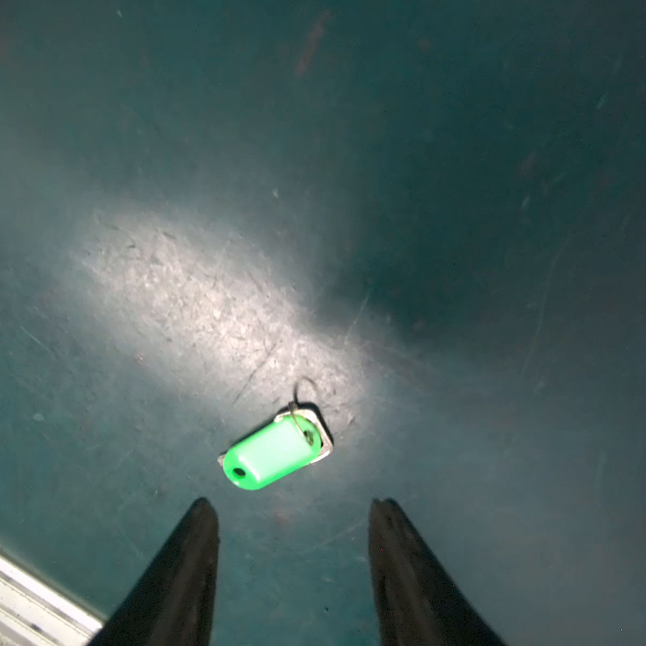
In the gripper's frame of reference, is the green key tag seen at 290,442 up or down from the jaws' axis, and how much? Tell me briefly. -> You'd move 25 mm down.
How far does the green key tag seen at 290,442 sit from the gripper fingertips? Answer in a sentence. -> The Euclidean distance from the gripper fingertips to the green key tag seen at 290,442 is 57 mm.
